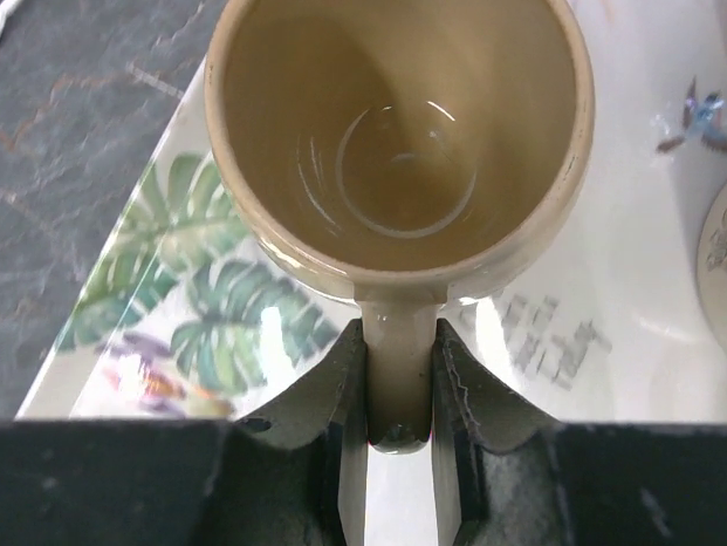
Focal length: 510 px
Query: Judge whether the surface at (327, 341) lies more than 0.31 metres away from the camera. Format: JSON
Result: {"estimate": false}
Query: Work out whether the surface at (81, 183) or the surface at (280, 510) is the more distant one. Format: JSON
Result: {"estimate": "surface at (81, 183)"}
Query: What's the camera-distance offset of the surface at (326, 388) beyond the surface at (232, 448) (m)? No need to be exact. Format: JSON
Result: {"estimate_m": 0.06}
Query: Quick check: how far is the surface at (327, 341) from the surface at (81, 183) (m)? No need to be exact. Format: JSON
Result: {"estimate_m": 0.13}
Query: hey which is further back, the surface at (441, 63) or the surface at (625, 469)
Format: JSON
Result: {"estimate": "surface at (441, 63)"}
Query: What's the 3D distance the surface at (326, 388) to the surface at (441, 63) (m)? No need to be exact. Format: JSON
Result: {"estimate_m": 0.10}
